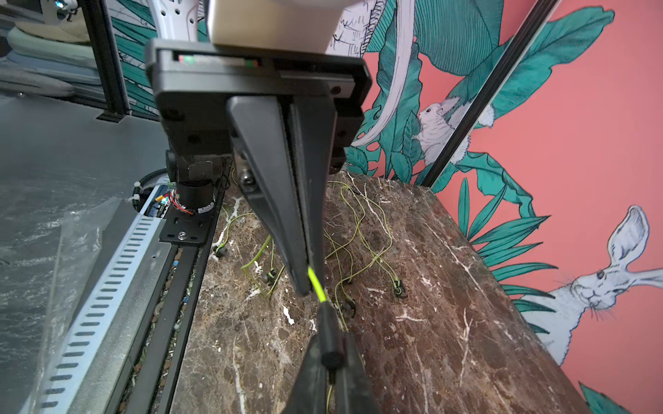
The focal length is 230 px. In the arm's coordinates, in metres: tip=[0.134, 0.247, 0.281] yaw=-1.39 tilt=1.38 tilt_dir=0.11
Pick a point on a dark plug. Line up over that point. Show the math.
Dark plug: pixel (328, 329)
Going straight down, the gripper lands at: (330, 345)
Error right in the image ≈ -0.007 m
Error up in the image ≈ -0.003 m
Image right, in the arm's axes = (cos(yaw), sin(yaw)) = (cos(-1.39), sin(-1.39)) = (0.180, -0.984)
Image up, in the arm's axes = (-sin(yaw), cos(yaw)) = (0.984, 0.180)
Move = error right × image right + error up × image up = -0.007 × (0.180, -0.984) + (-0.003) × (0.984, 0.180) = (-0.004, 0.006) m
Goal = tip + move = (0.134, 0.247) + (-0.004, 0.006) = (0.130, 0.253) m
Length of the move = √((-0.004)² + 0.006²) = 0.007 m
Lined up to begin with (within 0.02 m)? 0.007 < 0.02, so yes
